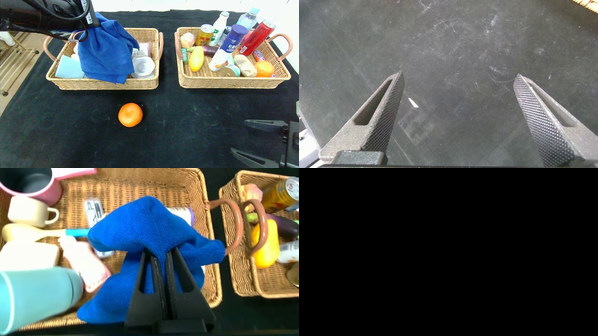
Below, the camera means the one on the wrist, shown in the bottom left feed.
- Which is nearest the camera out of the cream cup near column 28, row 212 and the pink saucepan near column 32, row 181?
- The cream cup
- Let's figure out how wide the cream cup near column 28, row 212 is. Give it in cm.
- 4.5cm
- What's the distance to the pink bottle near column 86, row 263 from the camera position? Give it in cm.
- 26.5cm
